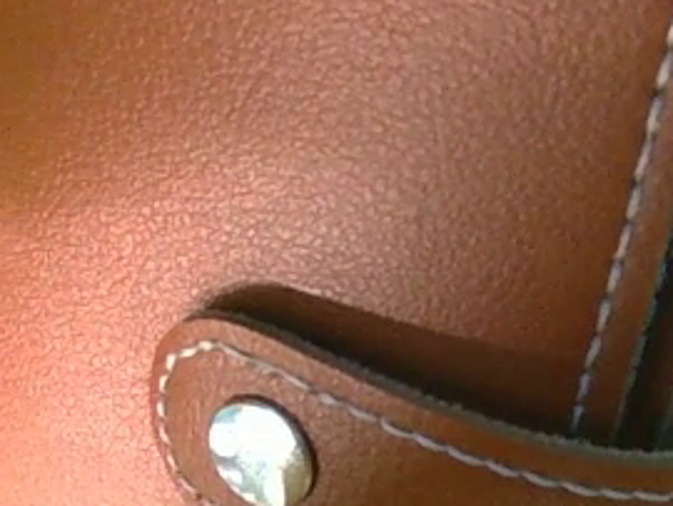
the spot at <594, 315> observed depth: 2.6 inches
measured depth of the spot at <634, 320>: 2.6 inches
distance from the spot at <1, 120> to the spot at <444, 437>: 1.8 inches
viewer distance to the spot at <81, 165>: 3.2 inches
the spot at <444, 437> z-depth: 2.7 inches
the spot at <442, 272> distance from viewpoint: 2.8 inches
